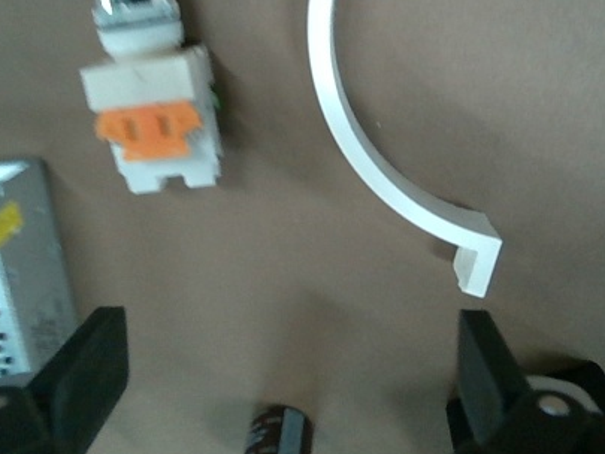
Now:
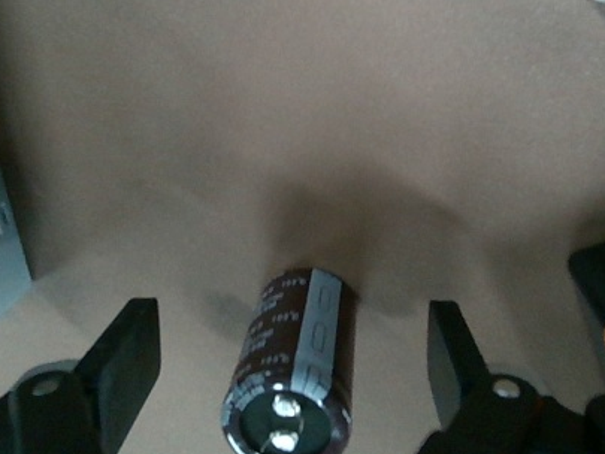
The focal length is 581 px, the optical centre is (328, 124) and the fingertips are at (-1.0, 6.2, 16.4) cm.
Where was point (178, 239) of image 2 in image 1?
[199, 387]
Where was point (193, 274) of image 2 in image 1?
[209, 407]
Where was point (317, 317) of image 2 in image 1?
[287, 449]
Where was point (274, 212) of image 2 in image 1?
[261, 368]
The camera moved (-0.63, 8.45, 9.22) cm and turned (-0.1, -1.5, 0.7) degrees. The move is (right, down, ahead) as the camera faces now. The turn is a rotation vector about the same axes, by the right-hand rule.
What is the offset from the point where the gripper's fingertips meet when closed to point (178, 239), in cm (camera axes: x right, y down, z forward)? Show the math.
Match in image 1: (199, 387)
Lens distortion: small
Without the rotation = (199, 387) rotated by (0.1, 1.5, -0.7) degrees = (218, 386)
Disparity in y = 386 − 239 = 147 px
Pixels from centre = 386 − 124 = 262 px
Depth = (focal length × move down − pixels from centre × move ahead) / disparity = (581 × 8.45 − 262 × 9.22) / 147 = (4909.45 − 2415.64) / 147 = 2493.81 / 147 = 17.0 cm
Right of the camera = (x − centre x) × depth / focal length = (178 − 328) × 17.0 / 581 = -4.4 cm
Down from the camera = (y − centre y) × depth / focal length = (239 − 124) × 17.0 / 581 = 3.4 cm
Offset = (right, down, depth) − fingertips = (-4.4, 3.4, 17.0) − (-1.0, 6.2, 16.4) = (-3.4, -2.8, 0.6) cm
Would the fingertips close on that exact spot? no
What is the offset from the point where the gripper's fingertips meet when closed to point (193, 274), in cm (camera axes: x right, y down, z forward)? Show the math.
Match in image 1: (209, 407)
Lens distortion: small
Without the rotation = (209, 407) rotated by (0.1, 1.5, -0.7) degrees = (228, 406)
Disparity in y = 406 − 274 = 132 px
Pixels from centre = 406 − 124 = 282 px
Depth = (focal length × move down − pixels from centre × move ahead) / disparity = (581 × 8.45 − 282 × 9.22) / 132 = (4909.45 − 2600.04) / 132 = 2309.41 / 132 = 17.5 cm
Right of the camera = (x − centre x) × depth / focal length = (193 − 328) × 17.5 / 581 = -4.1 cm
Down from the camera = (y − centre y) × depth / focal length = (274 − 124) × 17.5 / 581 = 4.5 cm
Offset = (right, down, depth) − fingertips = (-4.1, 4.5, 17.5) − (-1.0, 6.2, 16.4) = (-3.1, -1.7, 1.1) cm
Would the fingertips close on that exact spot? maybe
